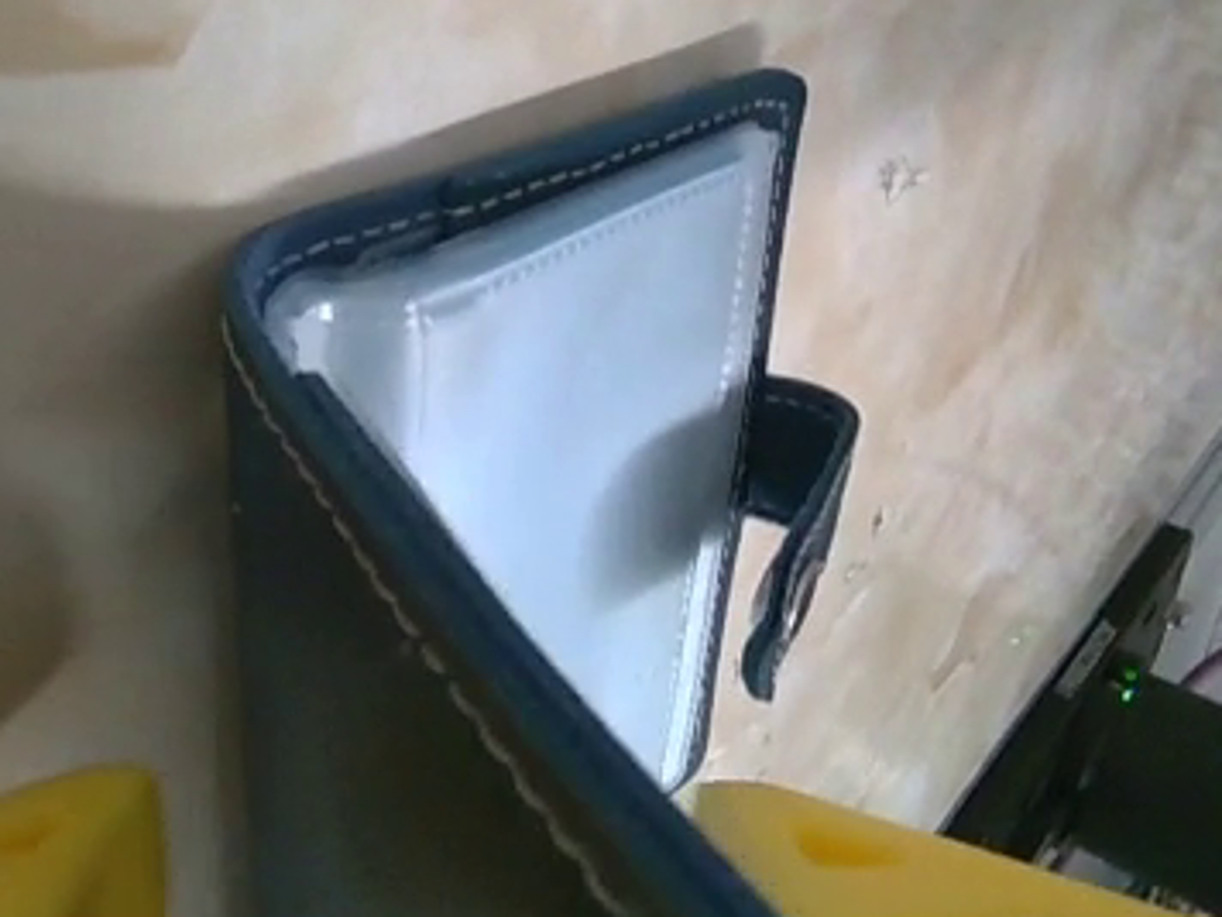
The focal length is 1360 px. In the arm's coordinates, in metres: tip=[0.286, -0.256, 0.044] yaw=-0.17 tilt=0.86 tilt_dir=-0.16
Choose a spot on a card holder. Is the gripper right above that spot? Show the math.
Card holder: at (513, 420)
Going straight down, the gripper lands at: (332, 778)
Offset right in the image ≈ 0.034 m
Offset up in the image ≈ 0.012 m
Image right, in the arm's axes = (cos(yaw), sin(yaw)) = (cos(-0.17), sin(-0.17)) = (0.986, -0.169)
Image up, in the arm's axes = (-sin(yaw), cos(yaw)) = (0.169, 0.986)
Move = offset right · image right + offset up · image up = 0.034 · (0.986, -0.169) + 0.012 · (0.169, 0.986) = (0.036, 0.006) m
Target = tip + move = (0.286, -0.256) + (0.036, 0.006) = (0.322, -0.250) m
Length of the move = √(0.036² + 0.006²) = 0.036 m
Lined up (within 0.02 m)? 0.036 ≥ 0.02, so no
